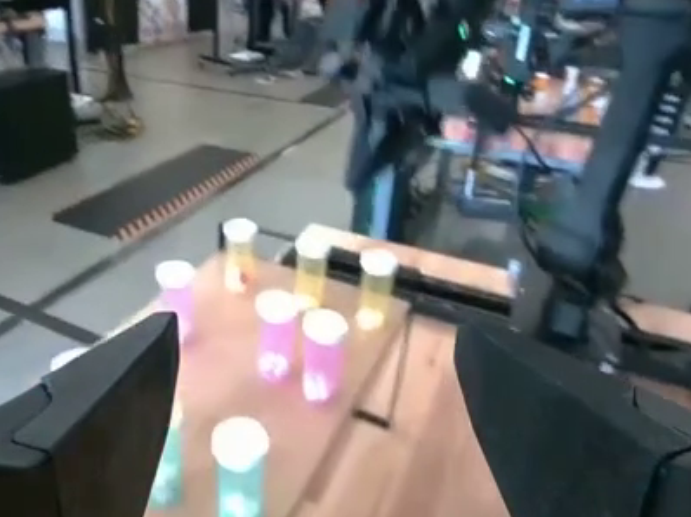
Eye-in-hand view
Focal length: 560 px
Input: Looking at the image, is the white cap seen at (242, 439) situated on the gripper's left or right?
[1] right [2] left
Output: [2] left
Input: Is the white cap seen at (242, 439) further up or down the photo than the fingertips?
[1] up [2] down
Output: [2] down
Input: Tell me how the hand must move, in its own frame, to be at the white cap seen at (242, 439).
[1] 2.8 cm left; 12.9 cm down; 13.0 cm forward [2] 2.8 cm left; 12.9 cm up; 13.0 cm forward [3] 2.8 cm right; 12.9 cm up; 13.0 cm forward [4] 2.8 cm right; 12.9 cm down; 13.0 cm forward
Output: [1] 2.8 cm left; 12.9 cm down; 13.0 cm forward
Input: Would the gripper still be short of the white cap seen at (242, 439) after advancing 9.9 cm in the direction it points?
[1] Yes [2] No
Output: [1] Yes
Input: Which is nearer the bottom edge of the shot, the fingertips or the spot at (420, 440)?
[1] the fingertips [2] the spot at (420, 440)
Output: [2] the spot at (420, 440)
